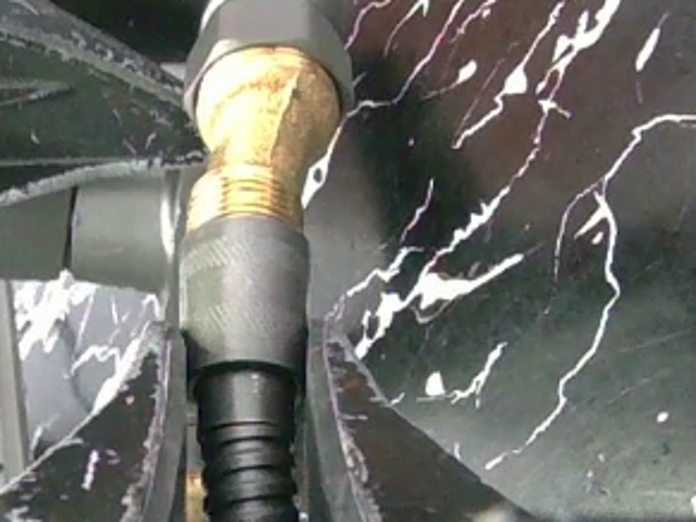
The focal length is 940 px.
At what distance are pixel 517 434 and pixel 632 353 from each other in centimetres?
3.3

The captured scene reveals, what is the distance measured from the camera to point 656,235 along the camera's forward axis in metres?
0.204

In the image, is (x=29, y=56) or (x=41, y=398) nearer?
(x=29, y=56)

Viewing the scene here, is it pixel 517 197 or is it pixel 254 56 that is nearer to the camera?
pixel 254 56

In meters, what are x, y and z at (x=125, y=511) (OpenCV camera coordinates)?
(-0.019, 0.021, 0.078)

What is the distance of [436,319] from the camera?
0.247 meters

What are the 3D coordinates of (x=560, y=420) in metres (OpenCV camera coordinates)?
(0.045, 0.034, 0.208)

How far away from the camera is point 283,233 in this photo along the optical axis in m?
0.147

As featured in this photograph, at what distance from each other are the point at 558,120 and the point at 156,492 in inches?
6.94

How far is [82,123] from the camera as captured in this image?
186mm

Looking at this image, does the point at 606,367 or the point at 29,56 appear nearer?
the point at 29,56

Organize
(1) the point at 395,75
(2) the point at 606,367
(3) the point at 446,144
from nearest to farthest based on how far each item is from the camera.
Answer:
(2) the point at 606,367 → (3) the point at 446,144 → (1) the point at 395,75

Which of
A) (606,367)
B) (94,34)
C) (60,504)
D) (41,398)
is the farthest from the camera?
(41,398)

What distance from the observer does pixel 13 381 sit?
1.572 feet

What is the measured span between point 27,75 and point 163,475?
0.371ft

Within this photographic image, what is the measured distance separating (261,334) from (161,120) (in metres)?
0.069

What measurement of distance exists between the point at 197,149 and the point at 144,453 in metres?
0.111

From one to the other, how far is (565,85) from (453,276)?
0.184ft

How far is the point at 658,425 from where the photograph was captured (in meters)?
0.191

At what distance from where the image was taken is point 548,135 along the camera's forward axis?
237mm

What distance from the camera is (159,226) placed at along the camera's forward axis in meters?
0.227

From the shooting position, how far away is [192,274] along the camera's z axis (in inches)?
5.65

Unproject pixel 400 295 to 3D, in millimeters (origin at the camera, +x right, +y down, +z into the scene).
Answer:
(14, 9, 261)
